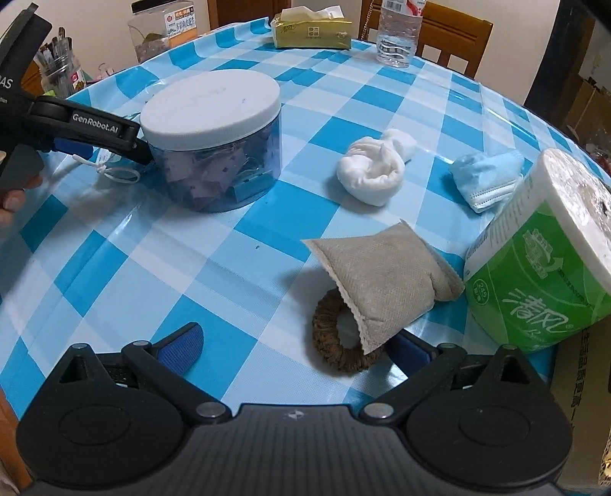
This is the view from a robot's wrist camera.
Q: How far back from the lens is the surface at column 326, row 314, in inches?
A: 6.0
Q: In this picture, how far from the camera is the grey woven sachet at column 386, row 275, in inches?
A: 5.5
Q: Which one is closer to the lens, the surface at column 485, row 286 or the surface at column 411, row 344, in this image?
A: surface at column 411, row 344
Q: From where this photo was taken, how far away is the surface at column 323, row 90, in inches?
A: 12.0
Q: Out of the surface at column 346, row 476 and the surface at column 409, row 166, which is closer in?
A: surface at column 346, row 476
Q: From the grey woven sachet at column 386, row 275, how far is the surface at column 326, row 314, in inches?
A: 1.5
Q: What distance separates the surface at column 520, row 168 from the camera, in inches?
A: 7.6
